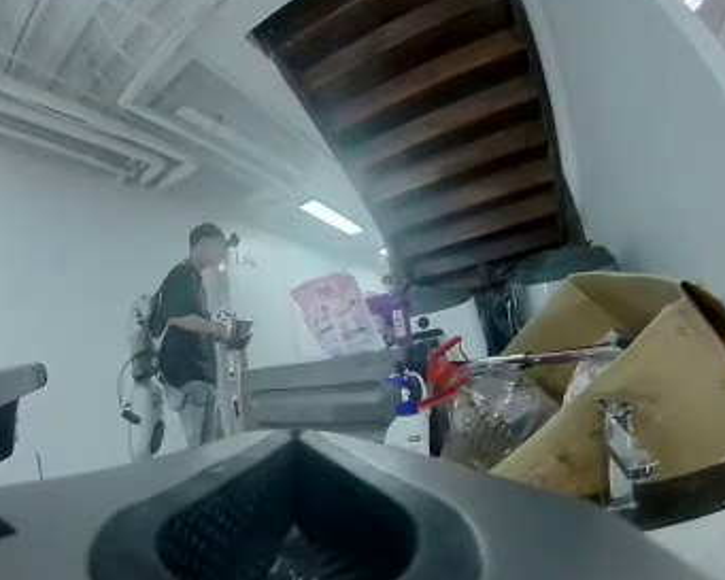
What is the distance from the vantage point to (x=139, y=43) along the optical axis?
4.010 feet

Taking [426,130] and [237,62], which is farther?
[426,130]

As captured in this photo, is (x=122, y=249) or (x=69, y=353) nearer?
(x=69, y=353)

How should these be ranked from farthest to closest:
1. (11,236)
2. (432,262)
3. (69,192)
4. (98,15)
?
(432,262) → (69,192) → (11,236) → (98,15)

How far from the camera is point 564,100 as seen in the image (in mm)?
1580

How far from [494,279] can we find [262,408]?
6.715ft

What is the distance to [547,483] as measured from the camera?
48.4 centimetres

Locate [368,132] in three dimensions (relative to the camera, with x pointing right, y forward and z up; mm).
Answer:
(63, 1923, 1000)

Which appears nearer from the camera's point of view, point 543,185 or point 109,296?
point 109,296

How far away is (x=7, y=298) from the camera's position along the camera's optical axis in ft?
3.686

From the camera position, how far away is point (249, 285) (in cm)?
282.9

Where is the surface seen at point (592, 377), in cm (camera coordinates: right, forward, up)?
(48.8, 61.9, -18.4)

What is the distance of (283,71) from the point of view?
4.908 ft

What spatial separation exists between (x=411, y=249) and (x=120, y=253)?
2186 millimetres

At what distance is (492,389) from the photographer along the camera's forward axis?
718 millimetres

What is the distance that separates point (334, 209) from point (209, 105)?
5.753ft

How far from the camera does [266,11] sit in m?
1.147

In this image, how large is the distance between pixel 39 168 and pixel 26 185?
0.522 ft

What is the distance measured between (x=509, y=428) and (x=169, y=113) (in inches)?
90.82

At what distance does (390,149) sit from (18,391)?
2038 millimetres

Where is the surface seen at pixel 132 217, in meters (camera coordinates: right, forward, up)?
(-1.655, 1.920, 0.523)

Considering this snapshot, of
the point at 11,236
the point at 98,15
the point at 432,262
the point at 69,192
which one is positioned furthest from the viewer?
the point at 432,262

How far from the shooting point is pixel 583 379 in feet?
2.116
